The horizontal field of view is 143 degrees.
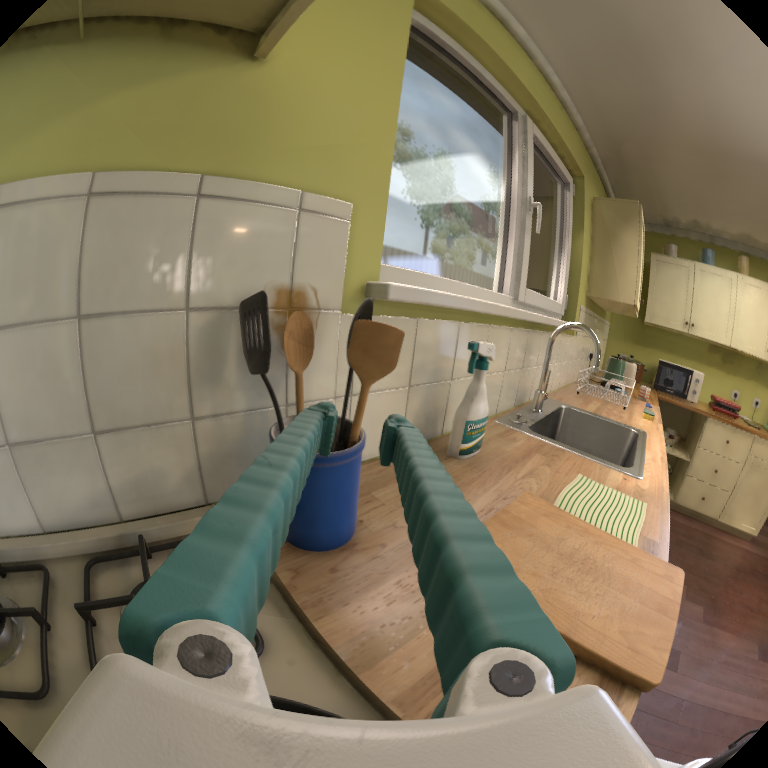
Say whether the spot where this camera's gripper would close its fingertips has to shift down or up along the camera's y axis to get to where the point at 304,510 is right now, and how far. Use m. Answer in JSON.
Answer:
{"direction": "down", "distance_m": 0.108}

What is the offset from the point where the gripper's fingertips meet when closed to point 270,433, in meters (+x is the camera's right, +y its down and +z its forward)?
(-0.115, 0.013, 0.061)

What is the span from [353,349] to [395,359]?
0.161 ft

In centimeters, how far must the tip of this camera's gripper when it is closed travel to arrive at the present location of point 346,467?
7.7

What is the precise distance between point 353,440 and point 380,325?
0.143m

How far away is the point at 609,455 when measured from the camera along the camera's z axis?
3.381ft

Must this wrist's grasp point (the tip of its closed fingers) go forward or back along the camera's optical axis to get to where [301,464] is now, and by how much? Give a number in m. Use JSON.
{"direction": "back", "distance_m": 0.146}

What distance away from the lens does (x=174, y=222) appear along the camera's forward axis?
0.286m

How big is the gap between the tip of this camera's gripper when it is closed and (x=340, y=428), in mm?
131

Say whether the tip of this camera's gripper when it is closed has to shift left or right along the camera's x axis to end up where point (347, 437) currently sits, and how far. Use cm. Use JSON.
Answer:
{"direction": "left", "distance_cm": 2.7}

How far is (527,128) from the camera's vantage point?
849 mm

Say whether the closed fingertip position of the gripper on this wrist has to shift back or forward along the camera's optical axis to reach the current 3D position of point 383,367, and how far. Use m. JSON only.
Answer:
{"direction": "forward", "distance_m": 0.052}

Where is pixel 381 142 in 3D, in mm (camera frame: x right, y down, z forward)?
(-5, -442, 442)

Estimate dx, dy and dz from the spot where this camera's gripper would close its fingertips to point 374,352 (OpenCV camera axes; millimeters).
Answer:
(14, -84, 47)

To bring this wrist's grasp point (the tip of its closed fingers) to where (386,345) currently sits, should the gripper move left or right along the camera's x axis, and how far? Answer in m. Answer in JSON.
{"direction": "right", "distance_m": 0.028}

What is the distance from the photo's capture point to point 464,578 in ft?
0.244

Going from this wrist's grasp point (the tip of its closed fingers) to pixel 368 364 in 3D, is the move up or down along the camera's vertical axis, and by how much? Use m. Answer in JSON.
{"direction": "up", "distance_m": 0.070}

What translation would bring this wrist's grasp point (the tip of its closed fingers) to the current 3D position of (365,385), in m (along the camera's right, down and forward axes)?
(0.004, -0.046, 0.057)

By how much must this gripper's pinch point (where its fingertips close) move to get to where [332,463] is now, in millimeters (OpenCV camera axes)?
(-33, 41, 36)
